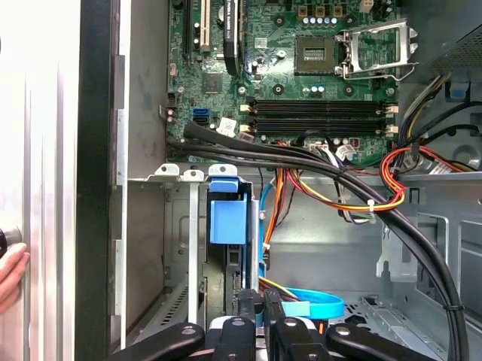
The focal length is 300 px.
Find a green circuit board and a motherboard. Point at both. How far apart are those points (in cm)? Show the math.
Green circuit board: pixel (201, 83), depth ≈ 32.6 cm
Motherboard: pixel (258, 65), depth ≈ 32.3 cm
Offset in the image plane ≈ 6.5 cm
Depth offset = 32.6 - 32.3 = 0.3 cm
Total distance = √(offset in the image plane² + depth offset²) = √(6.5² + 0.3²) = 6.5 cm
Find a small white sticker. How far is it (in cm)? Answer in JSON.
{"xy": [227, 127], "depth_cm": 25.5}
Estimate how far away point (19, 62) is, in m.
0.36
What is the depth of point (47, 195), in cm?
35.4
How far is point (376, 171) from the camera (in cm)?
31.9
